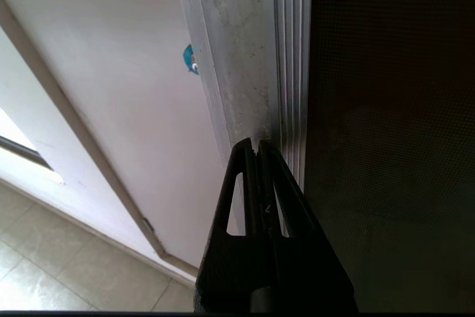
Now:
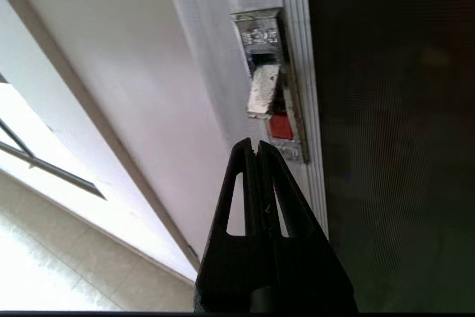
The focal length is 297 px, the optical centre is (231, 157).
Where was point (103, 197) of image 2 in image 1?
[48, 167]
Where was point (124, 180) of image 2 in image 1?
[69, 141]
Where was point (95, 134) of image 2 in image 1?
[32, 82]
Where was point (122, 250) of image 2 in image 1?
[71, 227]
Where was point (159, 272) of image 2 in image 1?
[113, 250]
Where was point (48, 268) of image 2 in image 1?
out of view
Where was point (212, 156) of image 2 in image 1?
[170, 105]
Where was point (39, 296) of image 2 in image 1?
out of view
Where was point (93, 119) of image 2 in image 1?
[29, 62]
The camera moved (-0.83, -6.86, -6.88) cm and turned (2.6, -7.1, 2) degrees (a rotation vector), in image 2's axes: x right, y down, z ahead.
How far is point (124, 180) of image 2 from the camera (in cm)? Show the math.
Same point in image 1: (69, 141)
Lens distortion: small
Corrected for the turn = (69, 141) rotated by (-2.6, 7.1, -2) degrees = (114, 160)
Parallax in y = 160 - 180 = -20 px
Pixels from centre = 160 - 157 = 3 px
Depth = (focal length × move down - pixels from centre × move ahead) / parallax = (297 × (-6.86) - 3 × (-6.88)) / (-20) = (-2037.42 - (-20.64)) / (-20) = -2016.78 / (-20) = 100.8 cm
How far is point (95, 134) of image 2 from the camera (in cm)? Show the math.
Same point in image 1: (32, 82)
Lens distortion: small
Corrected for the turn = (32, 82) rotated by (-2.6, 7.1, -2) degrees = (81, 107)
Parallax in y = 107 - 134 = -27 px
Pixels from centre = 107 - 157 = -50 px
Depth = (focal length × move down - pixels from centre × move ahead) / parallax = (297 × (-6.86) - (-50) × (-6.88)) / (-27) = (-2037.42 - 344) / (-27) = -2381.42 / (-27) = 88.2 cm
